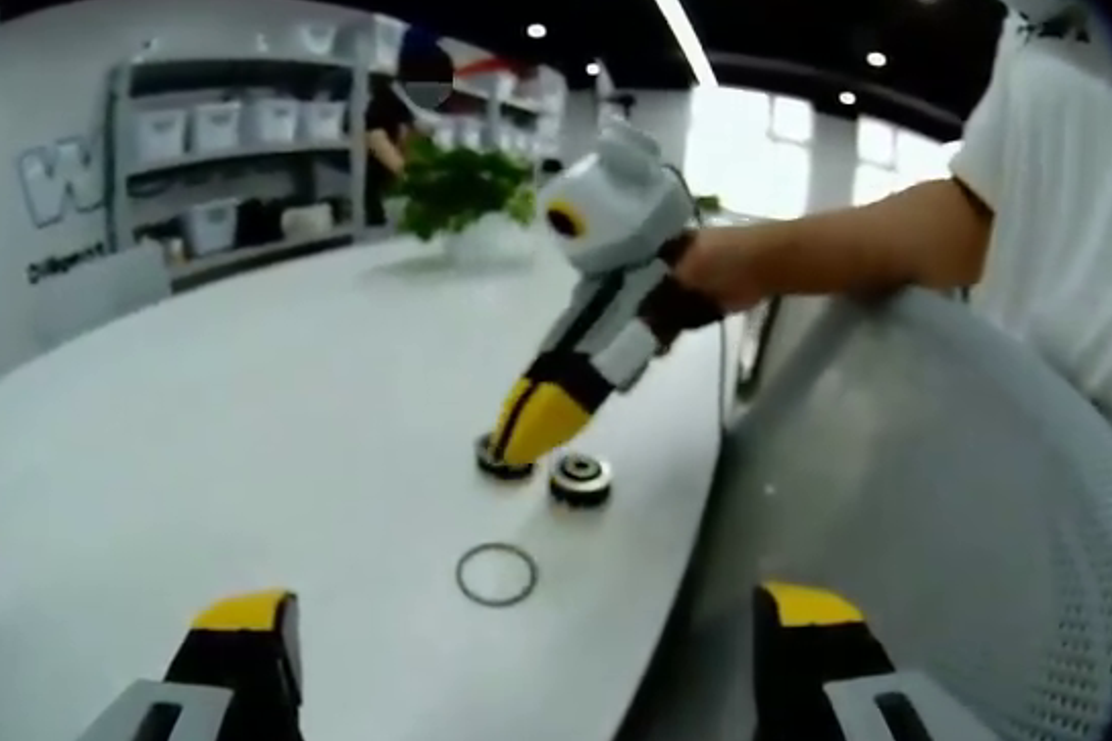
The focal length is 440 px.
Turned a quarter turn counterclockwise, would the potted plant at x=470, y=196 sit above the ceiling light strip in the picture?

no

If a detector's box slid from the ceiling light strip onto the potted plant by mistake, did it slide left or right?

left

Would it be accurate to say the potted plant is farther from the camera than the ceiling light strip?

no

